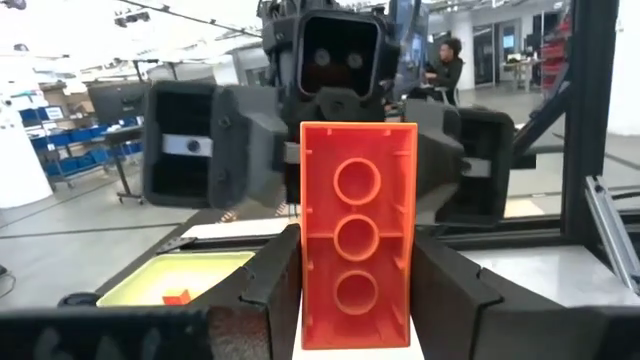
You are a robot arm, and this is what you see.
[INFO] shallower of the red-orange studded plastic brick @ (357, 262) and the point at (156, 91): red-orange studded plastic brick @ (357, 262)
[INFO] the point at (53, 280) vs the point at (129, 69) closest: point at (53, 280)
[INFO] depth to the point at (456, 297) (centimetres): 7
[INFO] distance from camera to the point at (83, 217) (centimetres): 395
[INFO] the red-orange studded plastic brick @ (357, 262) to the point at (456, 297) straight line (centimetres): 3
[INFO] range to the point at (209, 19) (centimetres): 479
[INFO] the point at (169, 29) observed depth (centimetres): 482
